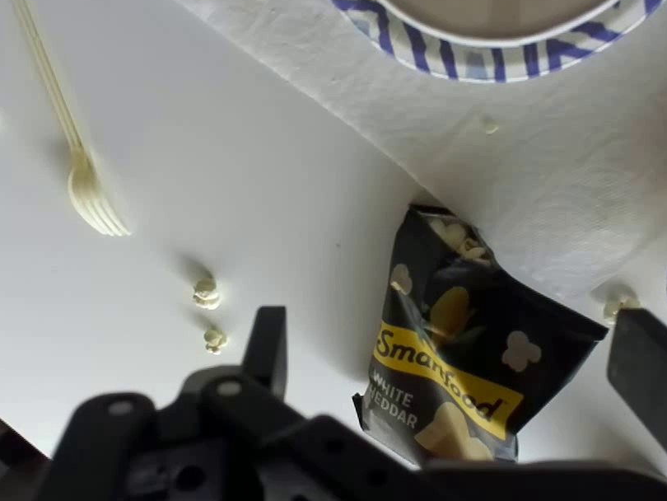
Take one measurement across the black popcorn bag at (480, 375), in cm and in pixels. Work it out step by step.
Actual span ~ 9.7 cm
Edges: (383, 305), (535, 415)
Span in the image = sqrt((535 - 383)**2 + (415 - 305)**2) = 188 px
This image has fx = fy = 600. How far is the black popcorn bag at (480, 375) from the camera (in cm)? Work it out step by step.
Distance = focal length * actual span / span in the image = 600 * 9.7 / 188 = 31.0 cm
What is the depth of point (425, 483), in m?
0.082
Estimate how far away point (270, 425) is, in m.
0.100
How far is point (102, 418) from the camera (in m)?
0.104
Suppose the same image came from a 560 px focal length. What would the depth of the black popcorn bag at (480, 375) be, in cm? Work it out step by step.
Distance = focal length * actual span / span in the image = 560 * 9.7 / 188 = 28.9 cm
